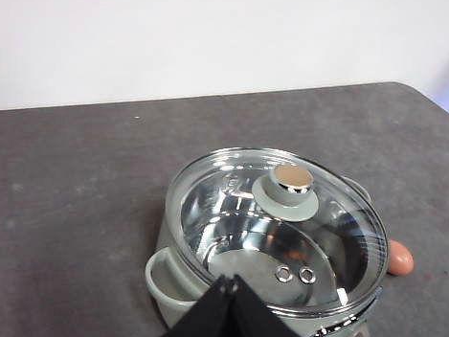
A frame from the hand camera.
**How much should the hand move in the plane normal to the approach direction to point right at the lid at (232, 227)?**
0.4 centimetres right; 15.2 centimetres down

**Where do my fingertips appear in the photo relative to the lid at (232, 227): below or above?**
below

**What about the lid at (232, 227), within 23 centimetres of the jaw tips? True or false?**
false

